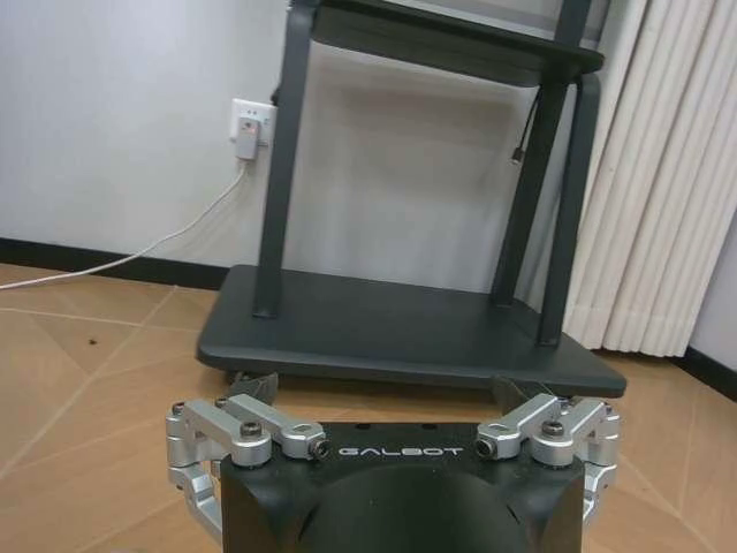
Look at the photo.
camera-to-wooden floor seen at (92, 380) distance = 0.64 m
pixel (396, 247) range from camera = 1.08 m
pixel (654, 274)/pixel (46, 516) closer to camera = pixel (46, 516)
